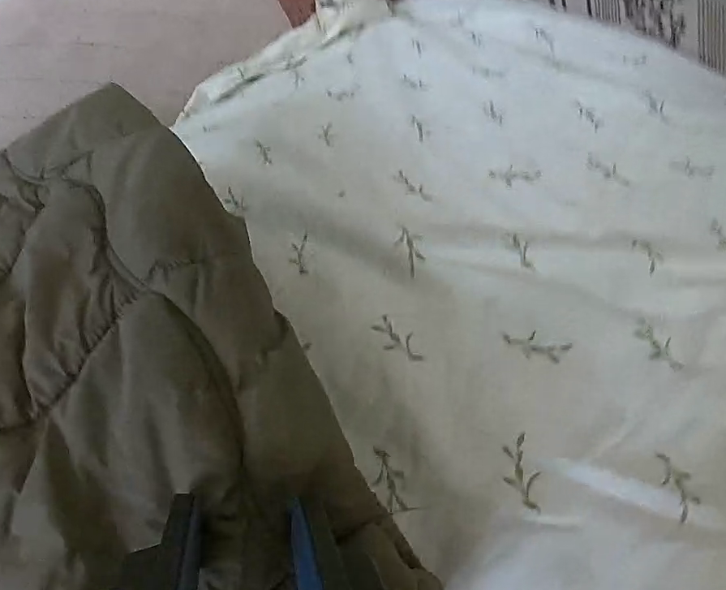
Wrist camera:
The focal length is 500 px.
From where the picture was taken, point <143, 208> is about 15 cm away.
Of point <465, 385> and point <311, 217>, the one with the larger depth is point <311, 217>.
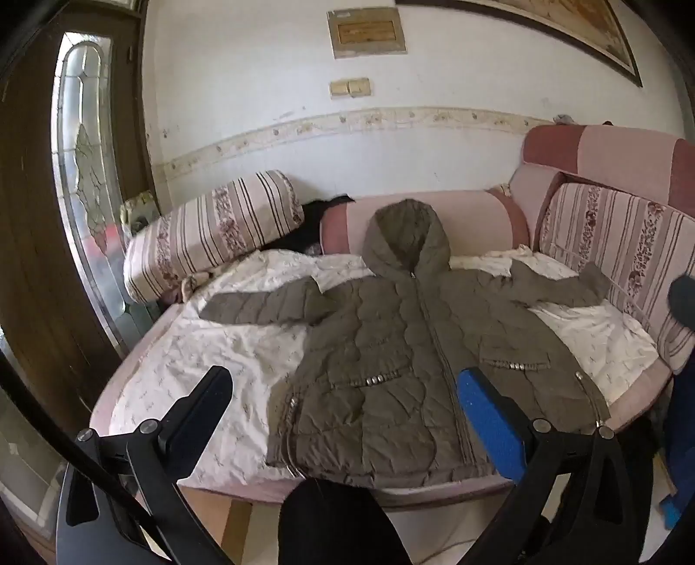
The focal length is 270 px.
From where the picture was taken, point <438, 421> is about 33 cm away.
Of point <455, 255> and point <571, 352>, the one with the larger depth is point <455, 255>.
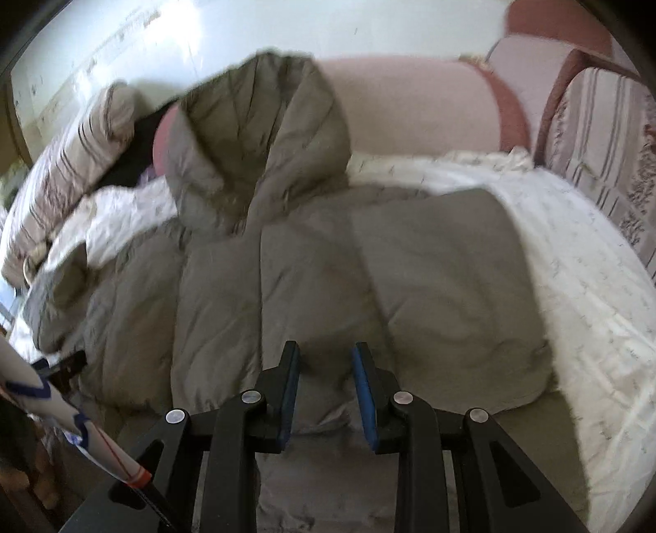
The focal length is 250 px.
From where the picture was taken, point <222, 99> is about 31 cm away.
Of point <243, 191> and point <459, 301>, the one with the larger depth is point <243, 191>.
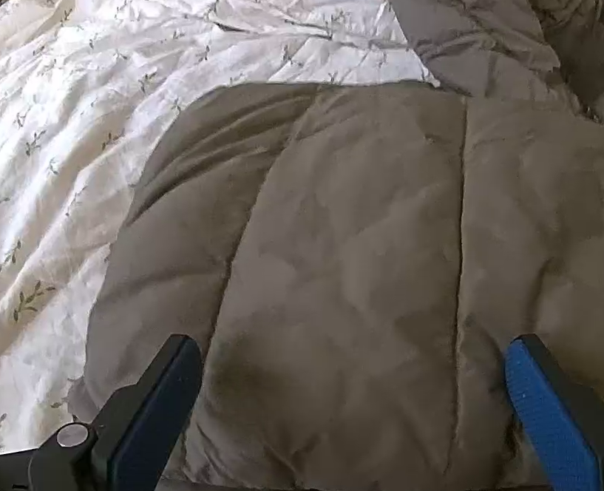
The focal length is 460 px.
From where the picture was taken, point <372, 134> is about 17 cm away.
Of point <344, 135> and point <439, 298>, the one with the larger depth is point <344, 135>.
